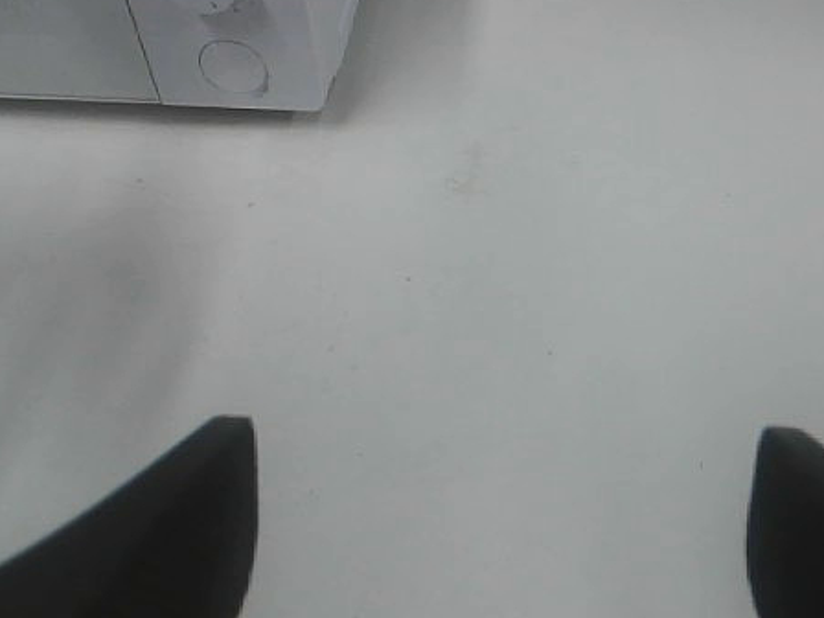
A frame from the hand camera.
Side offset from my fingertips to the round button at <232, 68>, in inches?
5.7 in left
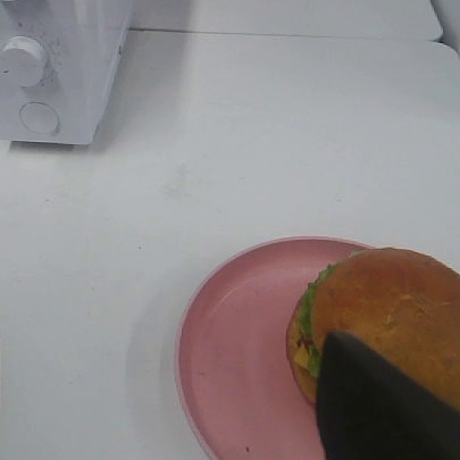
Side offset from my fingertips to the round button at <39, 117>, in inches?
4.1 in left
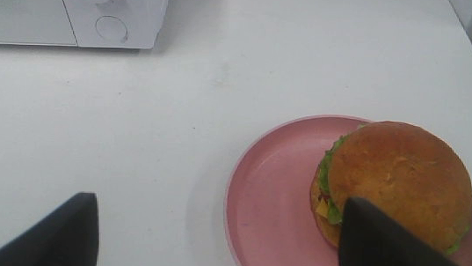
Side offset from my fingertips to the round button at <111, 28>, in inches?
4.8 in left
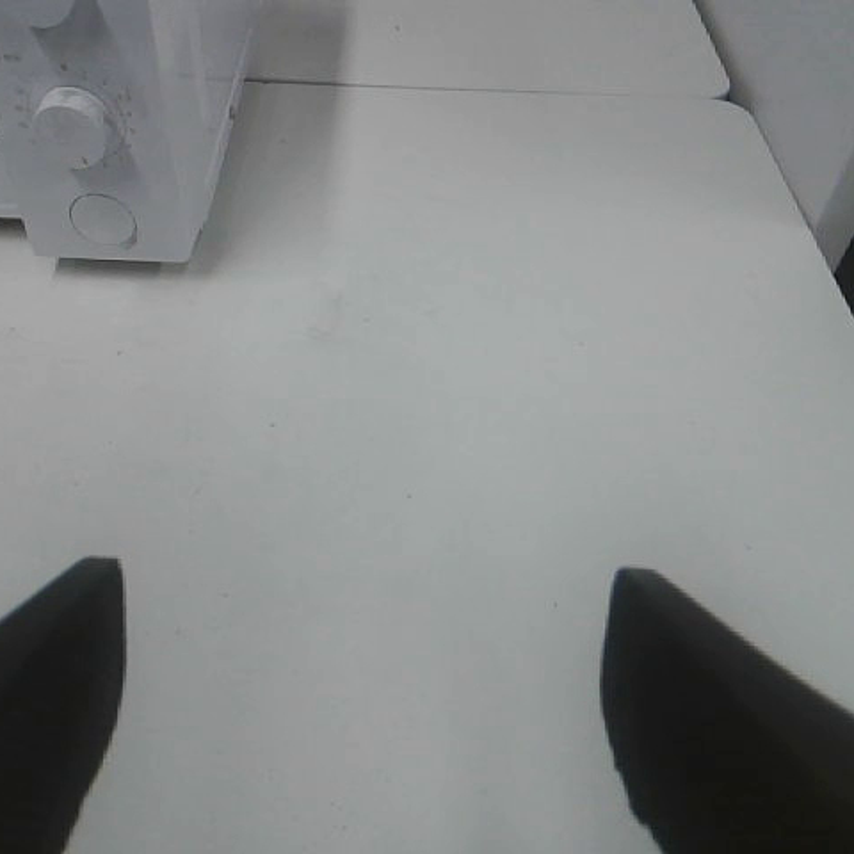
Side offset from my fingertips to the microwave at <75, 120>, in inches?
5.5 in left
